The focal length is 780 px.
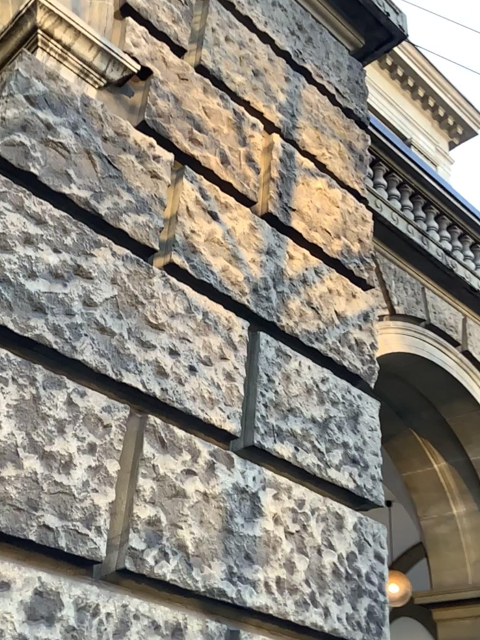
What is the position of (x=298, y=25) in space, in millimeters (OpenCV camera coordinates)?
(303, -1516, 3944)

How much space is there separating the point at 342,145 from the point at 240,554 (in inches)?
85.9

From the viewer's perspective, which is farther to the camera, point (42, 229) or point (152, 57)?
point (152, 57)

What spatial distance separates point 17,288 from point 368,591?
5.29 feet

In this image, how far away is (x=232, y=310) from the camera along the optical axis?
2.77 meters

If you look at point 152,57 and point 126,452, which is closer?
point 126,452

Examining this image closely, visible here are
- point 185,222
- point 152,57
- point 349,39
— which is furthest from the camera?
point 349,39

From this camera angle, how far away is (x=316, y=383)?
2.97m

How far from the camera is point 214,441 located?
247cm

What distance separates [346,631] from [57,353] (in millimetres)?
1374

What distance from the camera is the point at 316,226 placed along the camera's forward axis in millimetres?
3376

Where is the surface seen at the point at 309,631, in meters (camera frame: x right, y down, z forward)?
(0.22, 0.99, 2.53)

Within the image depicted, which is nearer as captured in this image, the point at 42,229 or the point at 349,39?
the point at 42,229

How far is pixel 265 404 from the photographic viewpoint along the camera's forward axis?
272 cm

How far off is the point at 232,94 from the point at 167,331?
1280 mm

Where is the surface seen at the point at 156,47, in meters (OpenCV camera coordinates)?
(-0.33, -1.07, 3.00)

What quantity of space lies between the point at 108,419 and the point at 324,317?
1241mm

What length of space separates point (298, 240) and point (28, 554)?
1.78 metres

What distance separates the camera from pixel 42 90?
2.45 m

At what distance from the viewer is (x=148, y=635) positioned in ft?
6.68

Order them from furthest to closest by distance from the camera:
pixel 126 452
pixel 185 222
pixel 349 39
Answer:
pixel 349 39 → pixel 185 222 → pixel 126 452

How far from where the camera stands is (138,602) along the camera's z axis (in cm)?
204

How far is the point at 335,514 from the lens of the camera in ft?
9.13
